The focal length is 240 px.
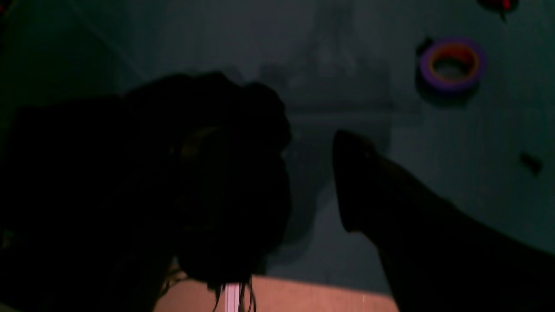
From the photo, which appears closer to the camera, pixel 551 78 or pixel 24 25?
pixel 551 78

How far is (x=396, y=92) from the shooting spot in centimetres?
23.0

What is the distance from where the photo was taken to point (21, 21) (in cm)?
37.7

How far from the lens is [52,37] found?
13.88 inches

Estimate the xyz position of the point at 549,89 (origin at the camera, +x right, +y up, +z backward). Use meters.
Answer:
(0.237, 0.058, -0.202)

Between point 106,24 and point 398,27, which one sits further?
point 106,24

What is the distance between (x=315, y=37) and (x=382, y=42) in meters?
0.069

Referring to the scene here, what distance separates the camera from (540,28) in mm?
212

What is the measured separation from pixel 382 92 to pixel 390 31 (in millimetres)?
67

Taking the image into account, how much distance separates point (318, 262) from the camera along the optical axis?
221 mm

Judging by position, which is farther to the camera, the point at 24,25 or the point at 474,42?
the point at 24,25

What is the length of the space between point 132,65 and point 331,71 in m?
0.256

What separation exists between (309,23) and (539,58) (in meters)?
0.216

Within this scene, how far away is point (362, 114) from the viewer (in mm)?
234

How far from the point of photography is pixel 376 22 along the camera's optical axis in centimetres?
24.8

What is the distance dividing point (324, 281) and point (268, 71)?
0.724 feet

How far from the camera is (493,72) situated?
21.4 cm

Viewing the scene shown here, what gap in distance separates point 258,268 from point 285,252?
31 millimetres

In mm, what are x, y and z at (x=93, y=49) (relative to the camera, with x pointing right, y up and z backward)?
(-258, 149, -328)

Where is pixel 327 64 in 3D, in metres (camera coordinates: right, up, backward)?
(0.052, 0.097, -0.251)

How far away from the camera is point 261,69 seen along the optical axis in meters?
0.266
